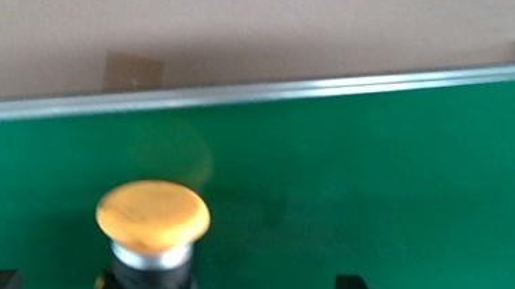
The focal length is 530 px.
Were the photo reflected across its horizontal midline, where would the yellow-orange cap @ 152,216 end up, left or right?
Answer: left
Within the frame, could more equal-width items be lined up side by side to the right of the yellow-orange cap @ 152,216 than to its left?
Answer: yes
